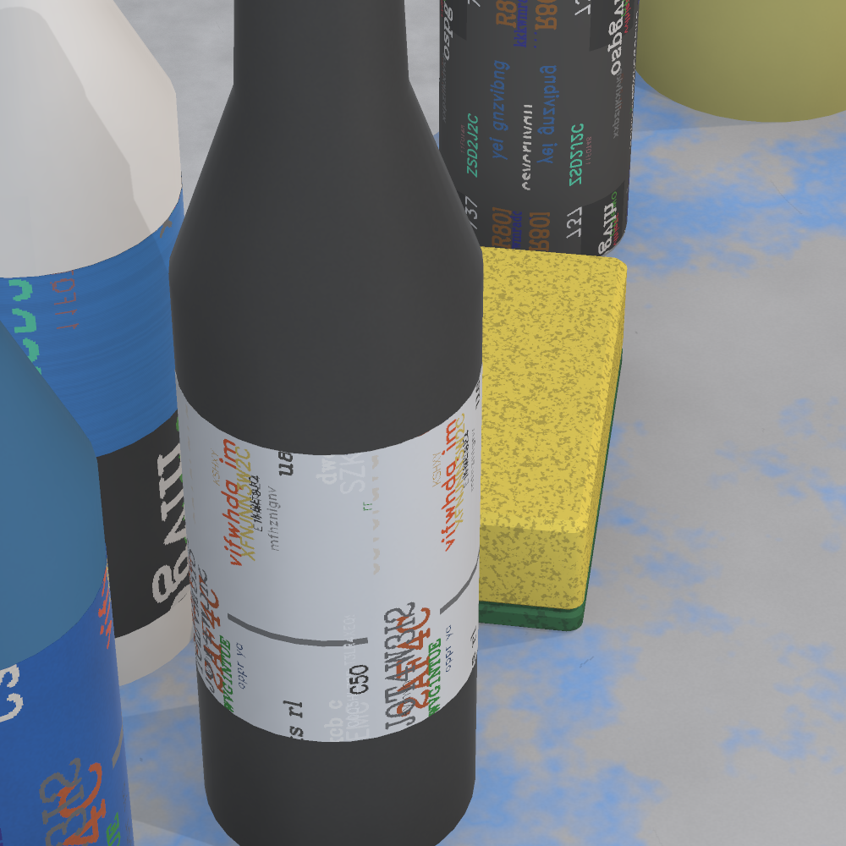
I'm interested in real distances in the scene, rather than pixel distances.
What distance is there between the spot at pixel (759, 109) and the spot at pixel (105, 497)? In the real scene, the spot at pixel (759, 109) and the spot at pixel (105, 497) are separated by 30.2cm, point to point.
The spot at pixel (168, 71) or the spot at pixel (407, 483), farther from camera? Between the spot at pixel (168, 71) and the spot at pixel (407, 483), the more distant from the lens is the spot at pixel (168, 71).
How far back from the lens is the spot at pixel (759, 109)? The spot at pixel (759, 109) is at a depth of 81.8cm.
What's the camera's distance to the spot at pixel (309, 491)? In camera coordinates, the spot at pixel (309, 491) has a depth of 51.7cm.
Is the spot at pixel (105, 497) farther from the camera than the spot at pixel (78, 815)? Yes
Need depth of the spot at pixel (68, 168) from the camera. Relative to the camera, the spot at pixel (68, 168) sits at a depth of 54.3cm.
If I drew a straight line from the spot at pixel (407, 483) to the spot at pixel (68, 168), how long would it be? distance from the spot at pixel (407, 483) to the spot at pixel (68, 168) is roughly 9.4cm
